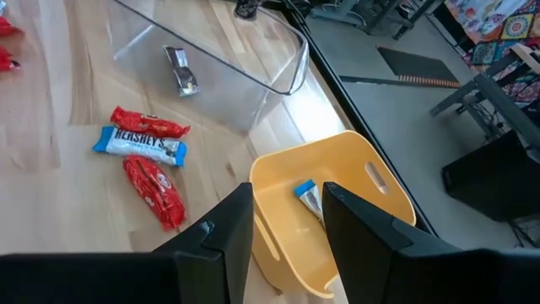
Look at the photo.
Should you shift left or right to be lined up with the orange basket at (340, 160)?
Right
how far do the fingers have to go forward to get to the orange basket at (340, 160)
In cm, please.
Roughly 27.2 centimeters
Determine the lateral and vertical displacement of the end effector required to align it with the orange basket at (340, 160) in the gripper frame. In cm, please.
Right 9.2 centimeters, down 9.6 centimeters
